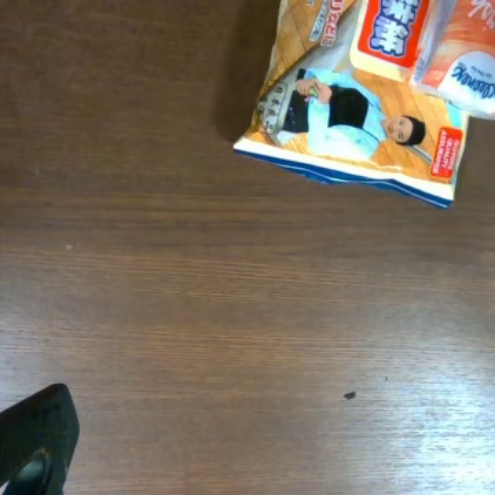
1. If the end effector travels 3 in straight along where it's pointed, does it stop short of the snack bag at (366, 124)?
yep
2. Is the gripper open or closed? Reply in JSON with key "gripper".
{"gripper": "open"}
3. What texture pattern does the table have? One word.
Woodgrain
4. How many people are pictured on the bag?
One person
5. What does the arm have to do, in the gripper's frame, to bring its fingertips to the orange packet at (477, 55)? Report lengths in inches.
4 in right / 2 in up / 7 in forward
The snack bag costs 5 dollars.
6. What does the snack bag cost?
5 dollars
7. left or right for the snack bag at (366, 124)
right
